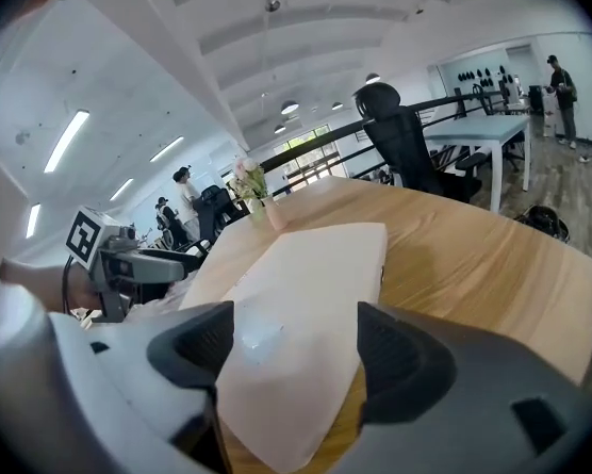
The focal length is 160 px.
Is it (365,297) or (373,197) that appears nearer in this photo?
(365,297)

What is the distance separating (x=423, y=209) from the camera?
0.32 meters

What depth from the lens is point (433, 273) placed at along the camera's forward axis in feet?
0.64

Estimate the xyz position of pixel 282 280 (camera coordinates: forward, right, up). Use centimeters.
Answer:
(25.1, -2.1, -7.0)

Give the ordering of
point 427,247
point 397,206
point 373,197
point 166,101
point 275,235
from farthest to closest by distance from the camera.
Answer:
point 166,101, point 275,235, point 373,197, point 397,206, point 427,247

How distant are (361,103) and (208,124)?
17.581ft

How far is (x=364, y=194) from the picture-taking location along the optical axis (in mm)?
527

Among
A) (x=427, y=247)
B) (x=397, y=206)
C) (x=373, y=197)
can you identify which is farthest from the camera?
(x=373, y=197)

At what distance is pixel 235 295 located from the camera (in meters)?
0.26

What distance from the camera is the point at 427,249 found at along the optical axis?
0.767ft

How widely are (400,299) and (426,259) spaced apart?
0.09m

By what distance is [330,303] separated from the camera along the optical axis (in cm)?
18.1

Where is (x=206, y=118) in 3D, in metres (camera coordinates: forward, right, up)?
(3.852, -2.816, 3.647)

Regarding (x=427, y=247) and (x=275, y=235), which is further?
(x=275, y=235)

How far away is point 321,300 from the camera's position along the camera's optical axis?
0.623 feet

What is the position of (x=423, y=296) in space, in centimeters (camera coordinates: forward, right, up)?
(18.0, 17.2, -8.3)

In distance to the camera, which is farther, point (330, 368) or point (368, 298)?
point (368, 298)

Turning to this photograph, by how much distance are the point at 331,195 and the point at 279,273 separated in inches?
19.39

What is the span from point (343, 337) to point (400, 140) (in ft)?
2.94

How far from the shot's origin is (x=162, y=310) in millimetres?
2076

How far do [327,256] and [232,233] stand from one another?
692 millimetres

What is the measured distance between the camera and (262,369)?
0.14m

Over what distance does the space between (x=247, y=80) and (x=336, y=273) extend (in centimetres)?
530.0
